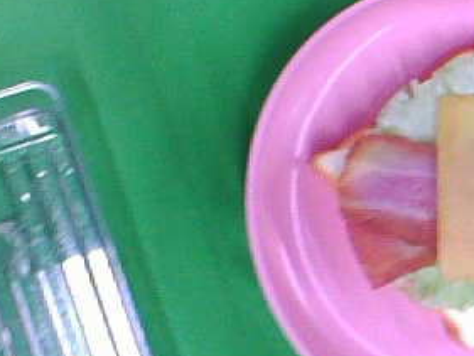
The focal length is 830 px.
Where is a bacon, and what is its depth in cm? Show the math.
Position in the image: (388, 199)
Opposite edges: (387, 135), (387, 282)
Size in pixels = 282 - 135 = 147 px
Real size: about 6.3 cm
Depth = focal length * real size / size in pixels = 830 * 6.3 / 147 = 35.6 cm
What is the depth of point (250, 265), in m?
0.380
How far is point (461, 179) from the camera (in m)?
0.361
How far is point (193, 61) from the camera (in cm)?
38.7
